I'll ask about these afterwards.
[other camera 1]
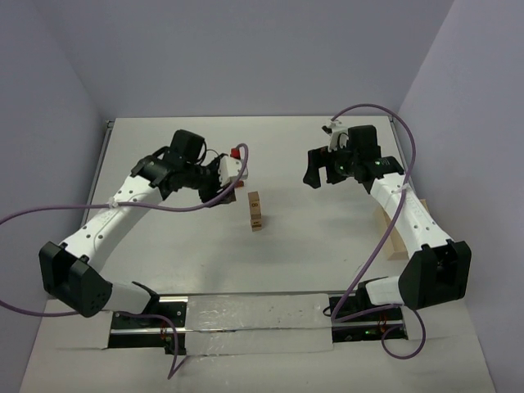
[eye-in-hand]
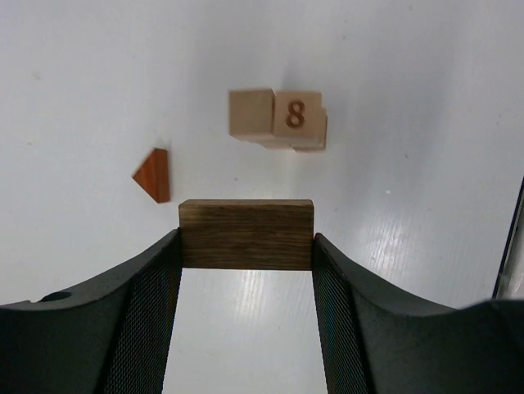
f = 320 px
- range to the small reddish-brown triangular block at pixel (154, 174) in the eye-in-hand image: 0.341m.
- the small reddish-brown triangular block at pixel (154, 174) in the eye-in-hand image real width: 0.038m.
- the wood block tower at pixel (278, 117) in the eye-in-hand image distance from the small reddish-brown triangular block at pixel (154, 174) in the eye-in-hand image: 0.183m.
